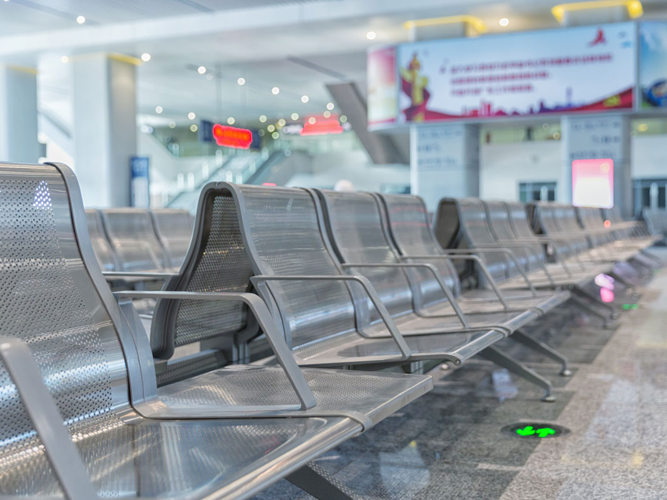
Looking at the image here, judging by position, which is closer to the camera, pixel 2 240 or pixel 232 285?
pixel 2 240

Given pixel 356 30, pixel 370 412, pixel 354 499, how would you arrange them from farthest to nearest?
pixel 356 30, pixel 354 499, pixel 370 412

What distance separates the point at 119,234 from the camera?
208 inches

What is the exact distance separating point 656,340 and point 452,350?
3.36 metres

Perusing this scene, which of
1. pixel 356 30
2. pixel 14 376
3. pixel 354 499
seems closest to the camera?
pixel 14 376

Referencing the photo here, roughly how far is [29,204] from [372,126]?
14.1 meters

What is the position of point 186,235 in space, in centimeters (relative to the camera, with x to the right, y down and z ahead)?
(-118, -12, 612)

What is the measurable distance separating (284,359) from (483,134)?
2579cm

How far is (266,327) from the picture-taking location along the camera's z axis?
1.49 m

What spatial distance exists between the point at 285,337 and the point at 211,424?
818mm

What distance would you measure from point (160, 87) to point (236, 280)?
18.5 meters

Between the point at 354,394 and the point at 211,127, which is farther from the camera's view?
the point at 211,127

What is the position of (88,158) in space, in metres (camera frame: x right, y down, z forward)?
(-4.83, -1.80, 15.05)

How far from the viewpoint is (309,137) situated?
29987 millimetres

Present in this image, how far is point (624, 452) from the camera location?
268cm

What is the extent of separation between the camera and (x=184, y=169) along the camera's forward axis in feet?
93.1

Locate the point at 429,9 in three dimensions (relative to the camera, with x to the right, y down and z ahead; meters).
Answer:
(1.62, -4.07, 12.90)

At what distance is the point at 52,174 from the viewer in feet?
5.49

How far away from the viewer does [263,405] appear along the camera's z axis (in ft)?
5.36

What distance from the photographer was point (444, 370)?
4170 millimetres

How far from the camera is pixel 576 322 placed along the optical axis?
6.01m

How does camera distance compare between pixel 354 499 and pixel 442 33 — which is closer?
pixel 354 499

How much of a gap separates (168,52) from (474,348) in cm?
1422
